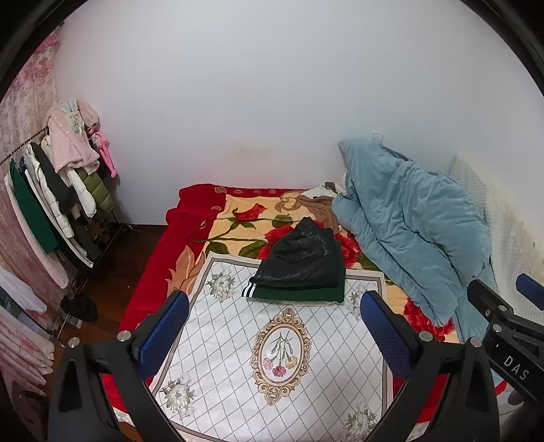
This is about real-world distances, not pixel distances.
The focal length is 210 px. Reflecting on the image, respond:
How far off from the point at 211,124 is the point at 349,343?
1.39 metres

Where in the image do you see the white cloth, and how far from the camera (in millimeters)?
(237, 356), 653 millimeters

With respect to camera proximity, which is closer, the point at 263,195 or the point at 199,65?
the point at 199,65

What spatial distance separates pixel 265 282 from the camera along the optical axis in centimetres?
72.6

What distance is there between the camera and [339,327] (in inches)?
28.79

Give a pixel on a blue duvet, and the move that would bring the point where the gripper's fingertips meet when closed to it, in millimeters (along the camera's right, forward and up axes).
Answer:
(404, 224), offset (623, 725, 65)

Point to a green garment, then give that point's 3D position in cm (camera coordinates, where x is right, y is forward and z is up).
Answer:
(299, 292), at (9.8, 74.7, -22.7)

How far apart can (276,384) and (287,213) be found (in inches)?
36.77

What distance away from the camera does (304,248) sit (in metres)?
0.77

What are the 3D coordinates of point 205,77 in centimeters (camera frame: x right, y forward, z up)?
(-40.3, 95.2, 90.8)

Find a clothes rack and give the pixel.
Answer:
(61, 190)

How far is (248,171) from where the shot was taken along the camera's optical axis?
1.40m

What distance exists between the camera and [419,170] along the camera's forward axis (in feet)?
2.75

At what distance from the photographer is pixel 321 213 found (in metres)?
1.21

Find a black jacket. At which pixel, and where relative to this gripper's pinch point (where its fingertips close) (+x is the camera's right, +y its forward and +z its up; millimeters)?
(302, 256), offset (108, 631, -60)

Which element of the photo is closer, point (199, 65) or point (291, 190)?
point (199, 65)

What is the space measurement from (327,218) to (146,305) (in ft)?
3.44

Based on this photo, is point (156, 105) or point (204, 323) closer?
point (204, 323)

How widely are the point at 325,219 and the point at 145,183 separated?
1452mm

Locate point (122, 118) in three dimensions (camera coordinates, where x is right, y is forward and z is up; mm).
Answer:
(-1119, 1092, 834)

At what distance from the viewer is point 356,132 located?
112.6 cm

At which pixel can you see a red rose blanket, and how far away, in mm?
(146, 292), 830 mm

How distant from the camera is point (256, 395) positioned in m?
0.55
